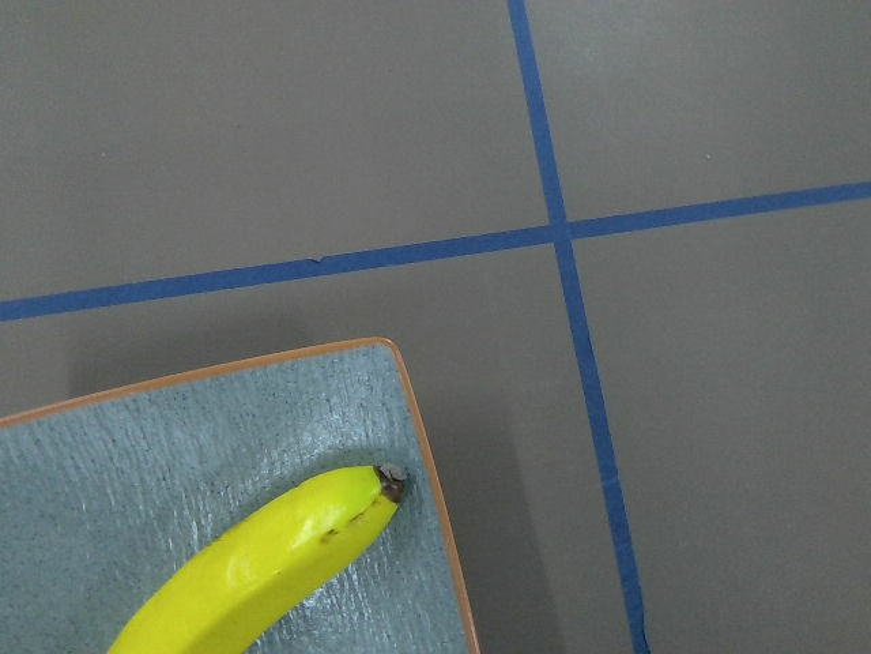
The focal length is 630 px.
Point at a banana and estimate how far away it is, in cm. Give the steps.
Location: (297, 541)
Opposite edges: (229, 530), (291, 606)
Size in the image = sqrt((291 - 229)**2 + (606 - 530)**2) = 98 px
Physical size ~ 3.9 cm
Depth = focal length * physical size / size in the image = 630 * 3.9 / 98 = 25.1 cm
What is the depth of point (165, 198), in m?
0.33
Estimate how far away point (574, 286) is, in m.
0.35
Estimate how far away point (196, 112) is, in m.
0.34
